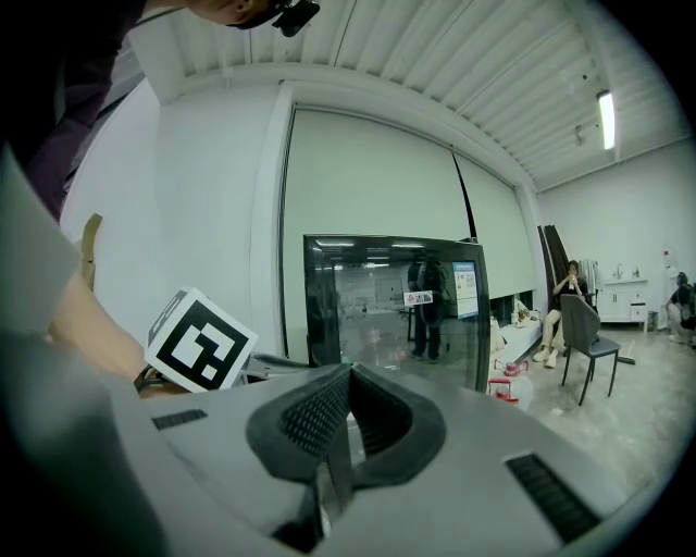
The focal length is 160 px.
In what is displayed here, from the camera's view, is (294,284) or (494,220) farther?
(494,220)

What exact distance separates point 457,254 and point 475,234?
5.402 ft

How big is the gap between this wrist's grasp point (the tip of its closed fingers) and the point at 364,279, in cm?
17.0

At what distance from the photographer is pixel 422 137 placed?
4.559 ft

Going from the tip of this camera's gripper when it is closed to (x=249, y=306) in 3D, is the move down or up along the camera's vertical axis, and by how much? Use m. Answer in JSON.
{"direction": "down", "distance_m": 0.068}

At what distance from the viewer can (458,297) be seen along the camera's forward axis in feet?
0.974

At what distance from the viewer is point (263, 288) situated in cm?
67.1

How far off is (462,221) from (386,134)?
1132 mm

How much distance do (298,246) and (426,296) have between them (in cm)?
82.6

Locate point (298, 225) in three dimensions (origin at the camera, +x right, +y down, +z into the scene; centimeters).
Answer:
(-32.0, -32.9, 95.0)

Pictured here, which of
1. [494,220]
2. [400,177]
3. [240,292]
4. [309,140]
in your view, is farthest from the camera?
[494,220]

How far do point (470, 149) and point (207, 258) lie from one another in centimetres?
286.9

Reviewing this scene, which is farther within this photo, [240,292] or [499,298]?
[499,298]

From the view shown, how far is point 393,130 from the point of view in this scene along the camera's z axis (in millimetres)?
1278

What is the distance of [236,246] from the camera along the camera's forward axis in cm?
68.9

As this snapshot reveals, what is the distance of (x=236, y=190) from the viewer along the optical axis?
2.310 ft

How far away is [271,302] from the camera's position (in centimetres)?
69.2

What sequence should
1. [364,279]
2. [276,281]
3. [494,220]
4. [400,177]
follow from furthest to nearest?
[494,220] → [400,177] → [276,281] → [364,279]

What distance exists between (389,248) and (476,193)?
2.189 m

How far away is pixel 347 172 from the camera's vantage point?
108.3 cm

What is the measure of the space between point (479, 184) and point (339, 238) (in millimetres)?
2440

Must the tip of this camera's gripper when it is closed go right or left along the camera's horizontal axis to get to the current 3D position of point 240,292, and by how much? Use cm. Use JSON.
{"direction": "left", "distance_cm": 50.4}

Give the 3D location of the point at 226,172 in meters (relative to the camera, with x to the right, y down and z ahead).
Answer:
(-0.695, -0.601, 0.692)

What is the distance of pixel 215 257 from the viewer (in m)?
0.657

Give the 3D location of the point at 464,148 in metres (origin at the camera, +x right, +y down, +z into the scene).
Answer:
(1.445, -1.664, 1.498)

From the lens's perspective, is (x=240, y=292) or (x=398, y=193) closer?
(x=240, y=292)

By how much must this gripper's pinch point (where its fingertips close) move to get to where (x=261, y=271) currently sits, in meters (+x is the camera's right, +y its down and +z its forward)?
(-0.389, -0.089, 0.569)
